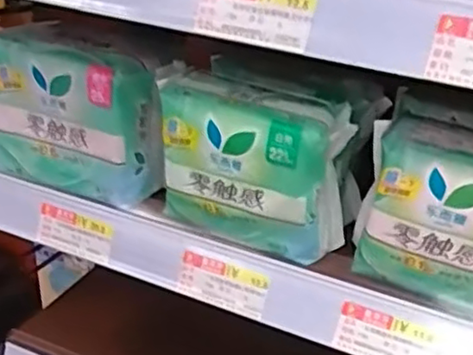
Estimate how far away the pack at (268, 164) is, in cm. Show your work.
Opposite edges: (158, 71), (343, 243)
True size ~ 16.7 cm
Apparent size = sqrt((343 - 158)**2 + (243 - 71)**2) = 253 px
Focal length ~ 650 px
Depth = focal length * true size / apparent size = 650 * 16.7 / 253 = 42.9 cm
